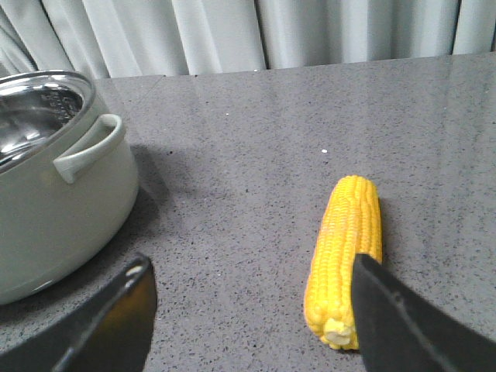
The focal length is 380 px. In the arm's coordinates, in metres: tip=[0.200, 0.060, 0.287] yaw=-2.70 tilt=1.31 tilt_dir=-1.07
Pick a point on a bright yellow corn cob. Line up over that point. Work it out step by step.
Bright yellow corn cob: at (350, 229)
Spot straight below the gripper: below the picture
Gap right in the picture: about 0.053 m
Gap up in the picture: about 0.134 m
Picture right, in the arm's axes = (cos(yaw), sin(yaw)) = (cos(-2.70), sin(-2.70)) = (-0.904, -0.427)
Picture up, in the arm's axes = (-sin(yaw), cos(yaw)) = (0.427, -0.904)
Move = gap right * picture right + gap up * picture up = 0.053 * (-0.904, -0.427) + 0.134 * (0.427, -0.904) = (0.009, -0.144) m
Goal = tip + move = (0.200, 0.060) + (0.009, -0.144) = (0.209, -0.084) m
Distance to move = sqrt(0.009^2 + (-0.144)^2) = 0.144 m
Lined up before the move (within 0.02 m)? 0.144 >= 0.02, so no
